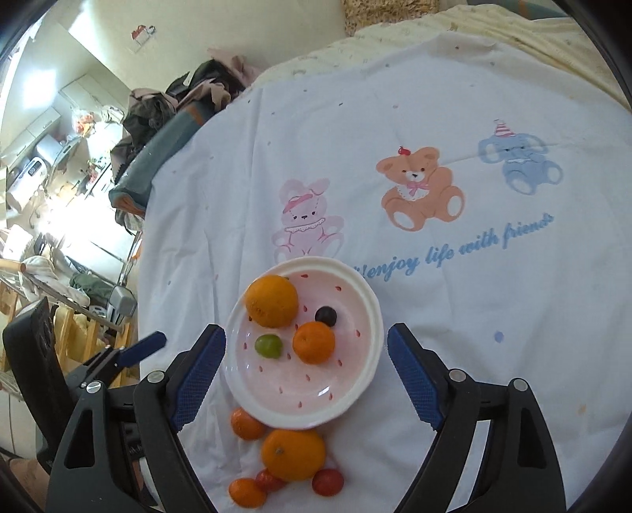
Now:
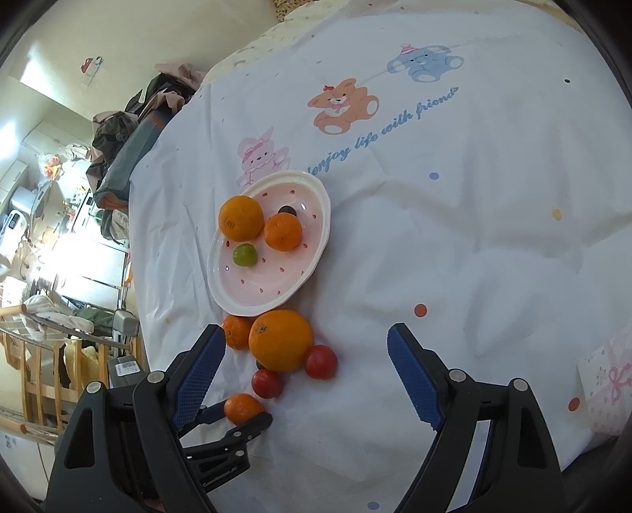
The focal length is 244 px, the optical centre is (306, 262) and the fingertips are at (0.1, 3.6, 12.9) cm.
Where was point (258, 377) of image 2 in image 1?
[264, 477]
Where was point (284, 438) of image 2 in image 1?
out of view
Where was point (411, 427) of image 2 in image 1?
out of view
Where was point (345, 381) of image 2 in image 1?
[346, 499]
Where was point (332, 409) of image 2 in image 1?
out of view
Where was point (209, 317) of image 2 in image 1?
[217, 392]
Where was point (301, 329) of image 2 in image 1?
[317, 455]
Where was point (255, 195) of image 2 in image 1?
[292, 273]
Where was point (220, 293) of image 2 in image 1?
[233, 373]
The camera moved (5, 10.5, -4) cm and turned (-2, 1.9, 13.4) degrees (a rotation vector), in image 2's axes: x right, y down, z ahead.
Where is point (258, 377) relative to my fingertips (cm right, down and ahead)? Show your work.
In image 1: (264, 477)
Lens distortion: too large to triangulate
Depth ≈ 21.9 cm
Right of the camera ≈ -4.7 cm
Down from the camera ≈ 11.4 cm
Offset = (right, down, depth) − fingertips = (-4.7, 11.4, 21.9) − (0.1, 3.6, 12.9) = (-4.8, 7.8, 9.0) cm
Would closing now pinch that exact spot? no
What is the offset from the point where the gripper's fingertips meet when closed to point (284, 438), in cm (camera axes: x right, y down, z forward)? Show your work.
In image 1: out of view, so can't triangulate
Depth ≈ 19.3 cm
Right of the camera ≈ -2.1 cm
Down from the camera ≈ 17.3 cm
Offset = (right, down, depth) − fingertips = (-2.1, 17.3, 19.3) − (0.1, 3.6, 12.9) = (-2.2, 13.7, 6.4) cm
Would closing now pinch that exact spot? no
